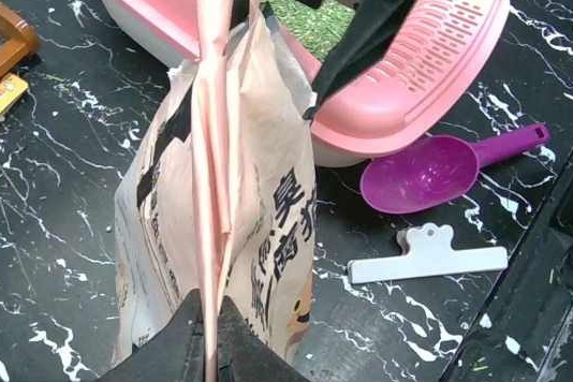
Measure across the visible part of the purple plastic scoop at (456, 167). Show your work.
Physical size ≈ 5.5 cm
Edges: (443, 135), (467, 192)
Apparent size = √((467 - 443)² + (192 - 135)²) = 62 px
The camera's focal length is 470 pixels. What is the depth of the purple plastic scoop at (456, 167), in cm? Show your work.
Distance from the camera = focal length · physical size / apparent size = 470 · 5.5 / 62 = 41.7 cm
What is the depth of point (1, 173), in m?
0.407
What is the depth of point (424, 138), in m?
0.422
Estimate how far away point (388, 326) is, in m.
0.394
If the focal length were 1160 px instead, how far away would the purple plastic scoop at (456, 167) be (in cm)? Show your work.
Distance from the camera = focal length · physical size / apparent size = 1160 · 5.5 / 62 = 102.9 cm
